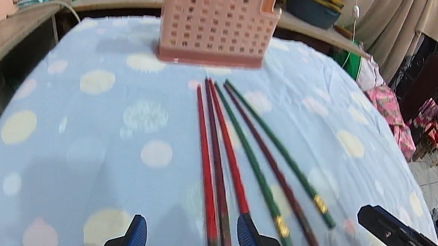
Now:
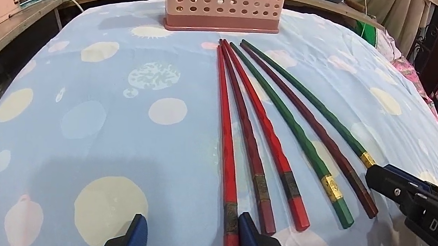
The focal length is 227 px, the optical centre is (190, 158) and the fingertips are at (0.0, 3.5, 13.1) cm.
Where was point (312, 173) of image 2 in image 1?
[268, 214]
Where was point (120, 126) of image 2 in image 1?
[117, 165]
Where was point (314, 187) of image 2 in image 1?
[267, 225]
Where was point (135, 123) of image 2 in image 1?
[130, 163]
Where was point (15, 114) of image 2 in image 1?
[21, 138]
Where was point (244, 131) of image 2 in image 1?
[216, 177]
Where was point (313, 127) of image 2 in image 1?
[276, 173]
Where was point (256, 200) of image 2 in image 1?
[220, 235]
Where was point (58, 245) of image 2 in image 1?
out of view
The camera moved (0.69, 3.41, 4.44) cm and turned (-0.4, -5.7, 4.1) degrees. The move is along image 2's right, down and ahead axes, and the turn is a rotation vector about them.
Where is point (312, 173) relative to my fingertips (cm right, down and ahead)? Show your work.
In image 1: (268, 214)
Lens distortion: too large to triangulate
Depth by eye ~ 14.6 cm
Right of the camera ~ 8.8 cm
Down from the camera ~ 1.0 cm
Offset = (right, down, depth) - fingertips = (8.8, 1.0, 14.6) - (0.0, 3.5, 13.1) = (8.8, -2.5, 1.5) cm
Is that point where the fingertips would close? no
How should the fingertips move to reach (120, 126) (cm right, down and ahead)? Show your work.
In image 1: (117, 165)
Lens distortion: small
Without the rotation = (117, 165) rotated by (0.4, 5.7, -4.1) degrees = (142, 168)
Disparity in y = 168 - 126 = 42 px
Pixels from centre = 168 - 158 = 10 px
Depth = (focal length * move down - pixels from centre * move ahead) / disparity = (227 * 3.41 - 10 * 4.44) / 42 = (774.07 - 44.4) / 42 = 729.67 / 42 = 17.4 cm
Right of the camera ~ -5.6 cm
Down from the camera ~ -2.6 cm
Offset = (right, down, depth) - fingertips = (-5.6, -2.6, 17.4) - (0.0, 3.5, 13.1) = (-5.6, -6.1, 4.3) cm
Is that point where the fingertips would close? no
